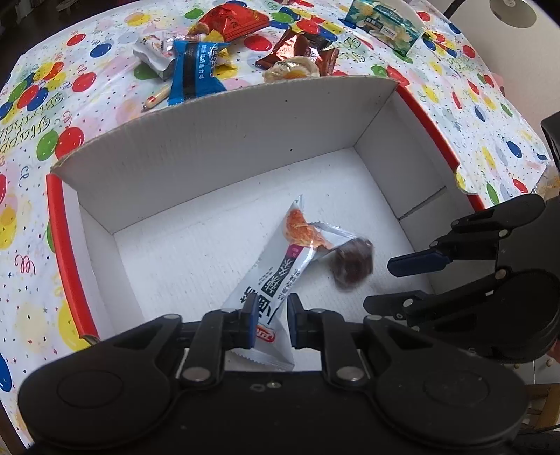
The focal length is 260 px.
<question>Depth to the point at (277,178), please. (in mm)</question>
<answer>Its depth is about 249 mm.</answer>
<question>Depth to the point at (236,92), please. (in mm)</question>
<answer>Its depth is about 139 mm.</answer>
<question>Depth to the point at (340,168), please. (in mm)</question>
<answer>Its depth is about 270 mm.</answer>
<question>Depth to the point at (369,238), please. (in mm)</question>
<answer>Its depth is about 252 mm.</answer>
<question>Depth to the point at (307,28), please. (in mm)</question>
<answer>Its depth is about 362 mm.</answer>
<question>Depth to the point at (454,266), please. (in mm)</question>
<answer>Its depth is about 210 mm.</answer>
